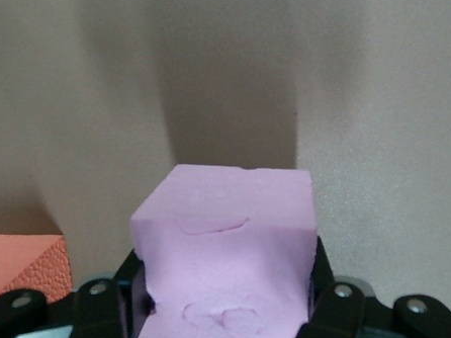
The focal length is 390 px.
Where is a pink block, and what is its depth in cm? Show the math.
Position in the image: (224, 236)
Opposite edges: (144, 261), (312, 261)
Apparent size = 312 - 144 = 168 px
Actual size: about 5.6 cm
Distance from the camera = focal length * actual size / apparent size = 390 * 5.6 / 168 = 13.0 cm
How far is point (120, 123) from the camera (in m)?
0.223
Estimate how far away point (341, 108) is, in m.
0.207
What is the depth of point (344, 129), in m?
0.209
